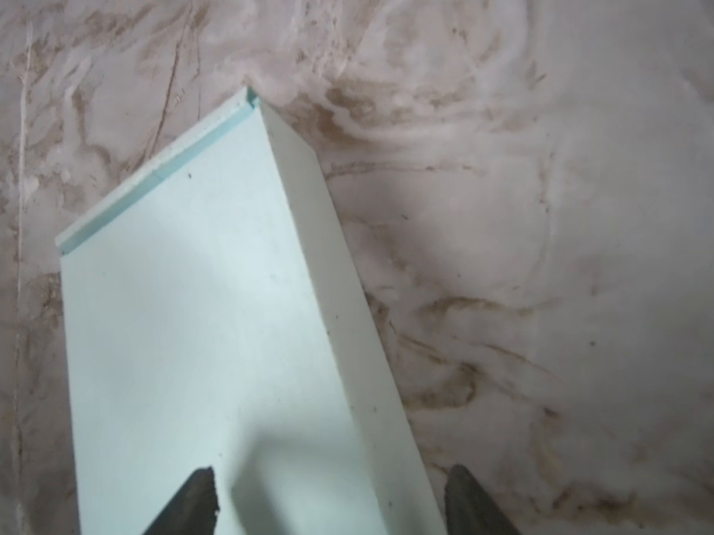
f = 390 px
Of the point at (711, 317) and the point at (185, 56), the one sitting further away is the point at (185, 56).
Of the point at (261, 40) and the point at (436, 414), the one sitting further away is the point at (261, 40).
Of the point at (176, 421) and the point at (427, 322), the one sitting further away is the point at (427, 322).
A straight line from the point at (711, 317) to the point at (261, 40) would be 0.19m long.
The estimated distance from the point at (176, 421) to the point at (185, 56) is 0.17m.
